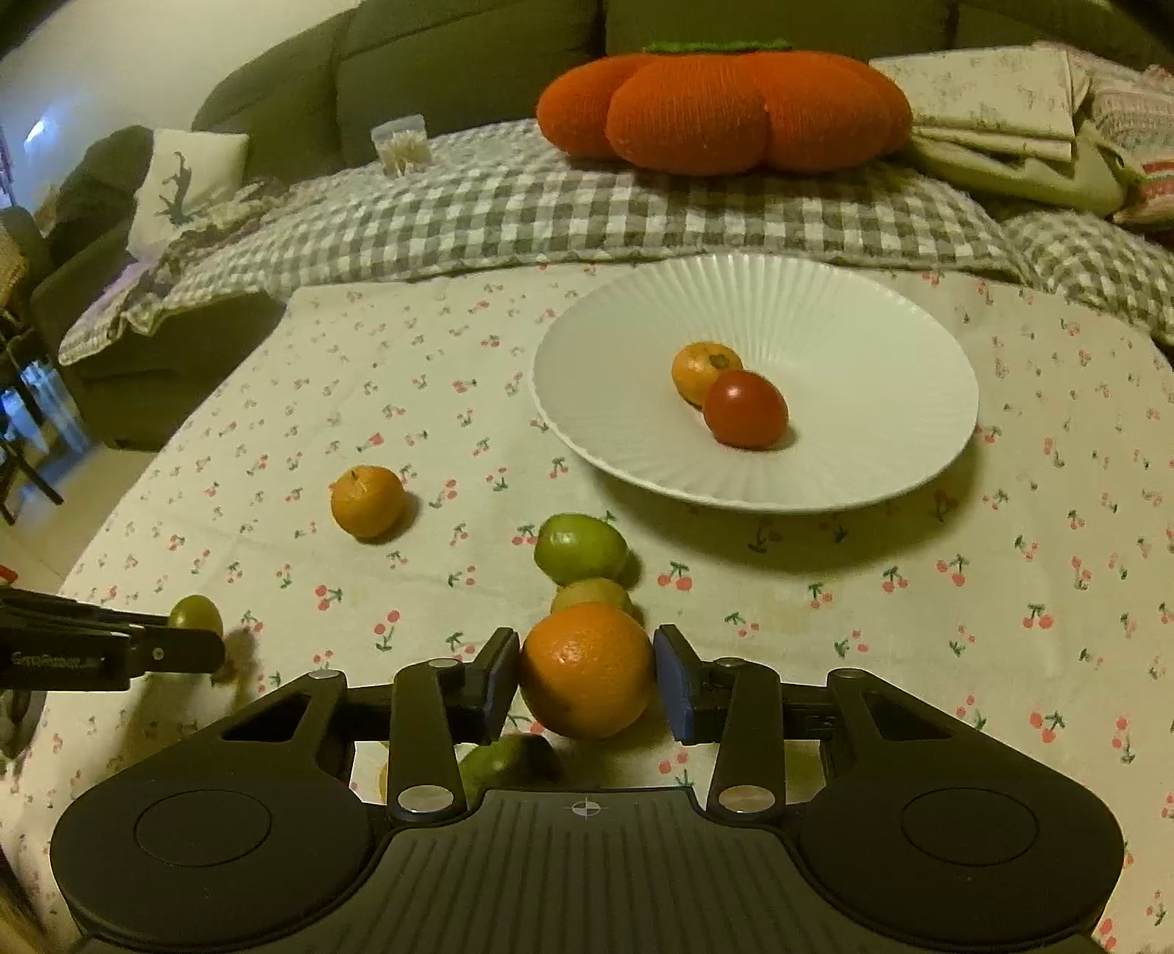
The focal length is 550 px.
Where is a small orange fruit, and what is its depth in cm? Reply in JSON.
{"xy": [585, 677], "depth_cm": 12.1}
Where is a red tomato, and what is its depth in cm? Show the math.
Location: (743, 409)
Opposite edges: (704, 399), (787, 420)
Size in pixels = √((787 - 704)² + (420 - 399)²) = 86 px
Real size ≈ 3.8 cm
Distance = focal length · real size / size in pixels = 550 · 3.8 / 86 = 24.3 cm
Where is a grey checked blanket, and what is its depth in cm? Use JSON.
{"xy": [499, 200], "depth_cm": 42.5}
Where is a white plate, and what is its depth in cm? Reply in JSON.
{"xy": [878, 385], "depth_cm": 24.3}
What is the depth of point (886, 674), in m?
0.16
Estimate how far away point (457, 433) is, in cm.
29.5
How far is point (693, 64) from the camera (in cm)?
33.0
